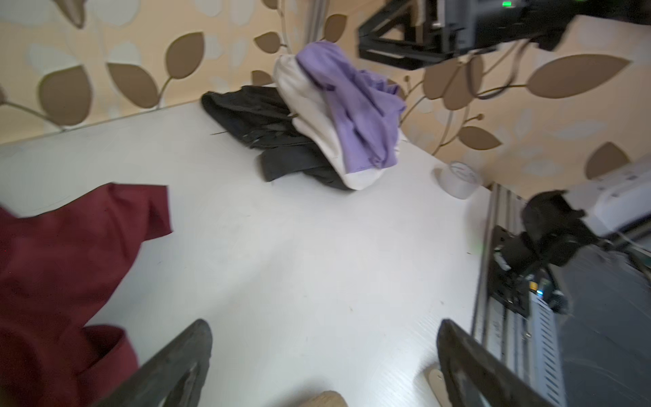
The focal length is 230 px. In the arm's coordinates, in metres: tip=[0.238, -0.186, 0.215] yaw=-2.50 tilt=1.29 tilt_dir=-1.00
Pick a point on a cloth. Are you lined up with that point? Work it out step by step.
Cloth: pixel (303, 98)
Where the gripper would land, going straight down: below the image
Offset right in the image ≈ -0.020 m
Offset up in the image ≈ 0.391 m
Image right, in the arm's axes = (cos(yaw), sin(yaw)) = (cos(-2.50), sin(-2.50)) = (-0.801, -0.598)
Image up, in the arm's axes = (-sin(yaw), cos(yaw)) = (0.598, -0.801)
Move = offset right × image right + offset up × image up = -0.020 × (-0.801, -0.598) + 0.391 × (0.598, -0.801) = (0.250, -0.301) m
Target = tip + move = (0.238, -0.186) + (0.250, -0.301) = (0.488, -0.487) m
Length of the move = √(0.250² + (-0.301)²) = 0.391 m
Lined up (within 0.02 m)? 0.391 ≥ 0.02, so no
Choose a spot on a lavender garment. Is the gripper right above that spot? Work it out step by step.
Lavender garment: pixel (365, 102)
Where the gripper would land, going straight down: below the image
Offset right in the image ≈ 0.085 m
Offset up in the image ≈ 0.372 m
Image right, in the arm's axes = (cos(yaw), sin(yaw)) = (cos(-2.50), sin(-2.50)) = (-0.801, -0.598)
Image up, in the arm's axes = (-sin(yaw), cos(yaw)) = (0.598, -0.801)
Move = offset right × image right + offset up × image up = 0.085 × (-0.801, -0.598) + 0.372 × (0.598, -0.801) = (0.154, -0.349) m
Target = tip + move = (0.238, -0.186) + (0.154, -0.349) = (0.392, -0.535) m
Length of the move = √(0.154² + (-0.349)²) = 0.381 m
Lined up (within 0.02 m)? 0.381 ≥ 0.02, so no
